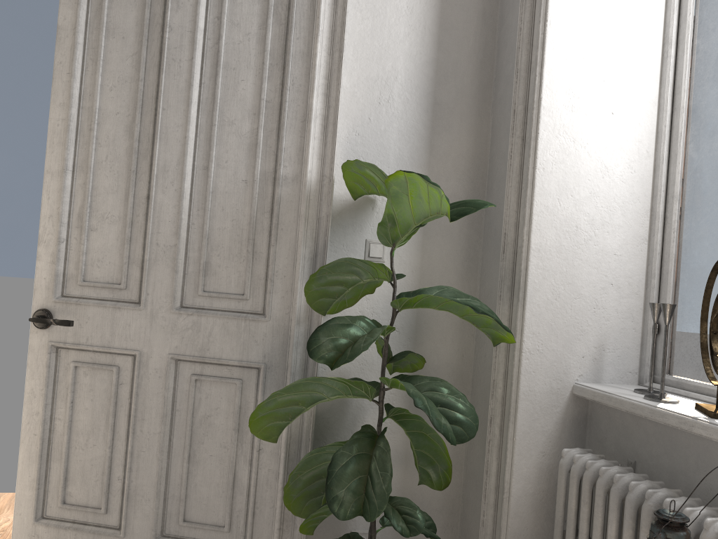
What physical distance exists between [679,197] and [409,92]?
102 centimetres

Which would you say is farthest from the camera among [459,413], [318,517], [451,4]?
[451,4]

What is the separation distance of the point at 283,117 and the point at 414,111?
492mm

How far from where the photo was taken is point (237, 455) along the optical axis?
2.29 metres

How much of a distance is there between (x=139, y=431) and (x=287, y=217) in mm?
977

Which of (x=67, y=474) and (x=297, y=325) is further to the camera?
(x=67, y=474)

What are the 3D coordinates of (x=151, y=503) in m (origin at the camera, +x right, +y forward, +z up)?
(-0.77, 2.31, -0.85)

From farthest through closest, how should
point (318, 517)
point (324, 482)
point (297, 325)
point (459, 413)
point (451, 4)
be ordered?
point (451, 4) → point (297, 325) → point (324, 482) → point (318, 517) → point (459, 413)

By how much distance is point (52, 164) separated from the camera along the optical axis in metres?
2.42

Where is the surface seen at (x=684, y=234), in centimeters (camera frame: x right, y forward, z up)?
(109, 208, 13)

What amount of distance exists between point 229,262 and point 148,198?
0.41 m

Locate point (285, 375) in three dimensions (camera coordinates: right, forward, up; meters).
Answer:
(-0.26, 2.23, -0.36)

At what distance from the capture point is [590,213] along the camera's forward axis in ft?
6.97

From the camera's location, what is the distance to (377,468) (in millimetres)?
1735

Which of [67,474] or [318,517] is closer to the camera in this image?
[318,517]

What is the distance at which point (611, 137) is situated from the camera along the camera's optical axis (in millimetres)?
2142

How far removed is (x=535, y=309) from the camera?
2073mm

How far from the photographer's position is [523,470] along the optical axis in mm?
2063

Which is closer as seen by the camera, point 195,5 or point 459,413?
point 459,413

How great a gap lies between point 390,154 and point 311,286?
602mm

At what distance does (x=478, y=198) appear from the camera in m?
2.42

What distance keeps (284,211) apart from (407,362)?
2.30 feet

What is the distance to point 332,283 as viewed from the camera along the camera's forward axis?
2107 mm
